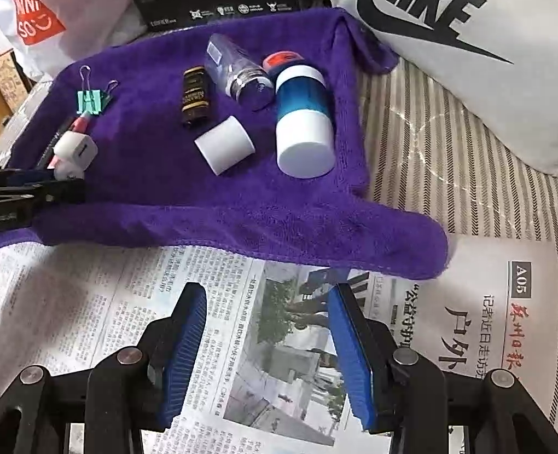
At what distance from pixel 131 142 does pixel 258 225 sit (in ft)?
0.54

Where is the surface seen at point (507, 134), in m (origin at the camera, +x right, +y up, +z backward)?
(0.156, 0.059, -0.183)

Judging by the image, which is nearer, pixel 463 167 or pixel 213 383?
pixel 213 383

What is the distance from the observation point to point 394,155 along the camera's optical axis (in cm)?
21.1

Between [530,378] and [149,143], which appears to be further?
[149,143]

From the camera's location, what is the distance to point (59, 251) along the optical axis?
23.0 cm

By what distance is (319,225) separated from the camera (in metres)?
0.16

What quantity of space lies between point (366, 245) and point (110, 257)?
0.17 m

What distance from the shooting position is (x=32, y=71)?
1.204ft

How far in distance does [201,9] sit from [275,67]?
17.6 cm

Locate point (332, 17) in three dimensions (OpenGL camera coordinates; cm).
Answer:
(4.5, 17.0, -23.5)

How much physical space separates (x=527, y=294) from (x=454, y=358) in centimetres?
5.2

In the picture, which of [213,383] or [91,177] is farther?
[91,177]

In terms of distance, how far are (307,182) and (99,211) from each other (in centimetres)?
13.3

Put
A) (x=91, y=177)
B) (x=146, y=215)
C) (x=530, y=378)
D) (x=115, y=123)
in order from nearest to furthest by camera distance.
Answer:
(x=530, y=378) < (x=146, y=215) < (x=91, y=177) < (x=115, y=123)

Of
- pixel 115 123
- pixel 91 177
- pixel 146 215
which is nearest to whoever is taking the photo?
pixel 146 215

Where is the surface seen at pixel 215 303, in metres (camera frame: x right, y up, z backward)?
(-0.036, -0.044, -0.187)

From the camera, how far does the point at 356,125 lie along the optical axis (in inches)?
7.27

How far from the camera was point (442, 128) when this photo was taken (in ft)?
0.69

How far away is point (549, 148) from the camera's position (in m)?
0.16

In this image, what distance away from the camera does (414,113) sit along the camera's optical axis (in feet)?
0.73

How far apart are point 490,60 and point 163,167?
23.7 centimetres

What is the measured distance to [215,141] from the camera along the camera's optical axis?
204 millimetres
